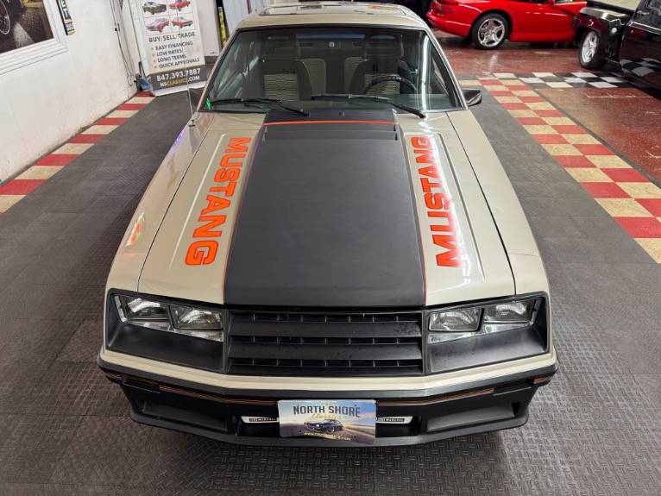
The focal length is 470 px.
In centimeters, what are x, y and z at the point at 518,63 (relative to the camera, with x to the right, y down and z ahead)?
(322, -317, 807)

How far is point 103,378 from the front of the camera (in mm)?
2320

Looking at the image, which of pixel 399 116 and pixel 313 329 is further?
pixel 399 116

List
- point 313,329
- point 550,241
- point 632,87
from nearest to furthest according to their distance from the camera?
1. point 313,329
2. point 550,241
3. point 632,87

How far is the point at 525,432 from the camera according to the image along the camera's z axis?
2.05m

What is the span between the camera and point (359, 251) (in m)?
1.62

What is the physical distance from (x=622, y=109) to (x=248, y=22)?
17.5 ft

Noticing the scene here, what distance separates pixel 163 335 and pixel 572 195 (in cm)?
360

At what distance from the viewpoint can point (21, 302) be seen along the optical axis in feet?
9.34

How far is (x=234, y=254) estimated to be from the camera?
63.8 inches

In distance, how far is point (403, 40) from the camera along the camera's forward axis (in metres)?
2.74

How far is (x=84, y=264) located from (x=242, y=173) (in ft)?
5.79

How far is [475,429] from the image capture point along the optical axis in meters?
1.65

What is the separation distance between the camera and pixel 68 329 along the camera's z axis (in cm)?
262

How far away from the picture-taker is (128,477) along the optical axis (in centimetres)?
188

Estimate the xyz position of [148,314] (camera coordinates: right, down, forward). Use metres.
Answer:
(-0.64, 0.23, 1.66)

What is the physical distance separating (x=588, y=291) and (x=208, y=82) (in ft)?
8.52

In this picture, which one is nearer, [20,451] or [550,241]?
[20,451]

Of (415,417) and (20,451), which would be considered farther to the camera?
(20,451)

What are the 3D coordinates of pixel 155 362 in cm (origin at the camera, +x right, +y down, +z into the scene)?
(-58, 38, 156)

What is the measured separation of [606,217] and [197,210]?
10.6 feet

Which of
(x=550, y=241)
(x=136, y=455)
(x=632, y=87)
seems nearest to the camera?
(x=136, y=455)

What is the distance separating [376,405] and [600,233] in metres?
2.76
